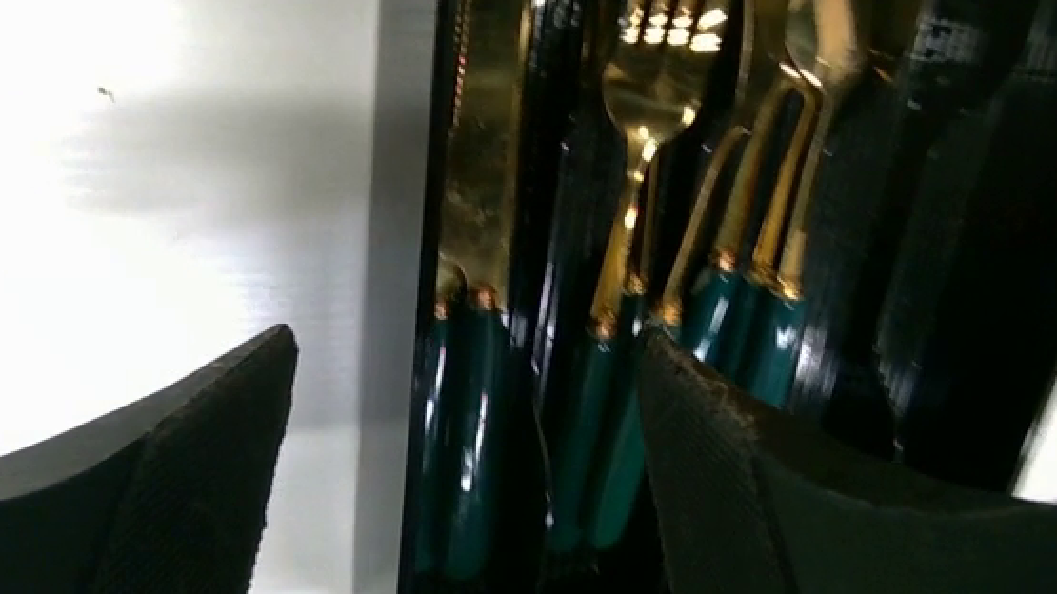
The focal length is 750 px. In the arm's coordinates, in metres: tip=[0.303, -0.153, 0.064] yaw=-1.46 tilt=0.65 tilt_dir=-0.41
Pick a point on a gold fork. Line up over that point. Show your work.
Gold fork: pixel (671, 37)
Going straight down, the gripper lands at: (397, 256)
Offset right in the image ≈ 0.052 m
Offset up in the image ≈ 0.058 m
Image right, in the arm's axes = (cos(yaw), sin(yaw)) = (cos(-1.46), sin(-1.46)) = (0.111, -0.994)
Image up, in the arm's axes = (-sin(yaw), cos(yaw)) = (0.994, 0.111)
Move = offset right * image right + offset up * image up = 0.052 * (0.111, -0.994) + 0.058 * (0.994, 0.111) = (0.063, -0.045) m
New position = tip + move = (0.303, -0.153) + (0.063, -0.045) = (0.366, -0.198) m
Distance to move = sqrt(0.063^2 + (-0.045)^2) = 0.077 m
Lined up to begin with (within 0.02 m)? 0.077 >= 0.02, so no
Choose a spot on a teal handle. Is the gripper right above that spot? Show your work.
Teal handle: pixel (477, 410)
Going straight down, the gripper lands at: (397, 256)
Offset right in the image ≈ 0.017 m
Offset up in the image ≈ -0.039 m
Image right, in the arm's axes = (cos(yaw), sin(yaw)) = (cos(-1.46), sin(-1.46)) = (0.111, -0.994)
Image up, in the arm's axes = (-sin(yaw), cos(yaw)) = (0.994, 0.111)
Move = offset right * image right + offset up * image up = 0.017 * (0.111, -0.994) + (-0.039) * (0.994, 0.111) = (-0.037, -0.021) m
New position = tip + move = (0.303, -0.153) + (-0.037, -0.021) = (0.266, -0.174) m
Distance to move = sqrt((-0.037)^2 + (-0.021)^2) = 0.043 m
Lined up (within 0.02 m)? 0.043 >= 0.02, so no
